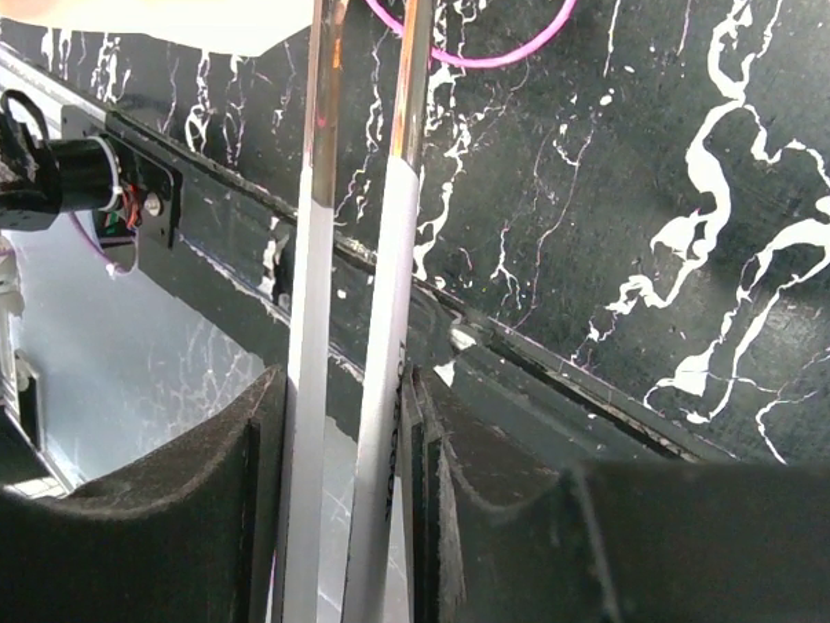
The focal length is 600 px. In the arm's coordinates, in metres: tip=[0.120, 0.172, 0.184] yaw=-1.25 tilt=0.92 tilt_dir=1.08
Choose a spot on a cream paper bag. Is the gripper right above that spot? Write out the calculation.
Cream paper bag: at (218, 11)
Where the gripper would land: (607, 272)
Gap right in the image ≈ -0.154 m
Gap up in the image ≈ 0.117 m
Image right, in the arm's axes = (cos(yaw), sin(yaw)) = (cos(-1.25), sin(-1.25)) = (0.315, -0.949)
Image up, in the arm's axes = (-sin(yaw), cos(yaw)) = (0.949, 0.315)
Move = gap right * image right + gap up * image up = -0.154 * (0.315, -0.949) + 0.117 * (0.949, 0.315) = (0.063, 0.183) m
New position = tip + move = (0.120, 0.172) + (0.063, 0.183) = (0.183, 0.355) m
Length of the move = sqrt(0.063^2 + 0.183^2) = 0.194 m
Lined up (within 0.02 m)? 0.194 >= 0.02, so no
